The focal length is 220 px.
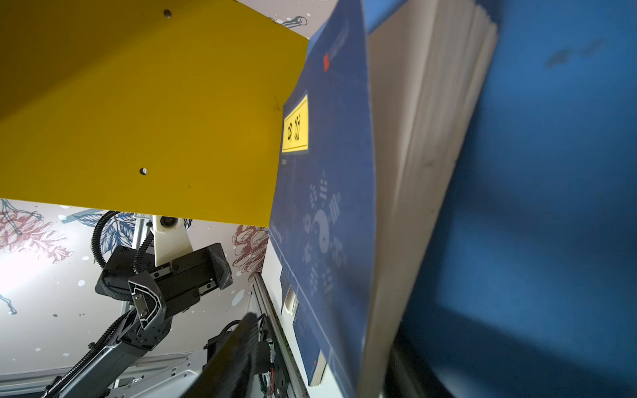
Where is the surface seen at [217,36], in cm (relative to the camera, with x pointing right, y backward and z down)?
(-9.3, -20.7, -13.8)

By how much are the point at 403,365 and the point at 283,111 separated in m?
0.21

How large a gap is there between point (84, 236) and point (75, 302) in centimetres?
18.4

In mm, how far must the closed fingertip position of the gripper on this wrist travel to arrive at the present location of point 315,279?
19

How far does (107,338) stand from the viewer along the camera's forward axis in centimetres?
38.5

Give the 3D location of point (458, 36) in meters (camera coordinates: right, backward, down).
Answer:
(0.039, -0.062, -0.041)

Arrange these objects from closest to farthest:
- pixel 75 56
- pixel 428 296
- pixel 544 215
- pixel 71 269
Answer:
pixel 544 215
pixel 428 296
pixel 75 56
pixel 71 269

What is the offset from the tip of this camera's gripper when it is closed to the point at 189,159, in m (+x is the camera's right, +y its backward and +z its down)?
(-0.121, -0.118, -0.083)

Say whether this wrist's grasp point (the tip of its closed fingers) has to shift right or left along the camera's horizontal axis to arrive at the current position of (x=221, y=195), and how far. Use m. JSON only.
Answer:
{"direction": "left", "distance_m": 0.098}

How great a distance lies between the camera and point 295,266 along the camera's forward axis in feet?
0.45

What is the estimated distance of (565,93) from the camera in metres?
0.05

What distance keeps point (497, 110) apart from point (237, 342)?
0.11 meters

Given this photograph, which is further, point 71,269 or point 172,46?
point 71,269

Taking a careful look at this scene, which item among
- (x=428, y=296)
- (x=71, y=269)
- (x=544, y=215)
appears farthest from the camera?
(x=71, y=269)

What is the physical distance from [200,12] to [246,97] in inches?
2.91

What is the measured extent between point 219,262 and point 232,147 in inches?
7.06

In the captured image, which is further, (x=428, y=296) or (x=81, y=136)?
(x=81, y=136)

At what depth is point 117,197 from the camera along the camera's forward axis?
0.19m

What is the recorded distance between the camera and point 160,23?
7.43 inches

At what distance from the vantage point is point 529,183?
0.195 ft

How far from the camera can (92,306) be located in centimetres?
64.9

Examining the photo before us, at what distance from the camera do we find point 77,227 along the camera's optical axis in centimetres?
60.5

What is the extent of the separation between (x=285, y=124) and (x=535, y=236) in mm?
184

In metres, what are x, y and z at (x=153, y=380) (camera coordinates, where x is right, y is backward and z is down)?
(-0.325, -0.442, 0.344)

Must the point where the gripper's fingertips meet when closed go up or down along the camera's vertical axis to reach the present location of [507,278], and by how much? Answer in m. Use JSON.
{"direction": "up", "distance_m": 0.029}

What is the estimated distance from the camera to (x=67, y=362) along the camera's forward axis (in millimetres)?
647

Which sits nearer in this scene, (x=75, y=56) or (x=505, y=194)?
(x=505, y=194)
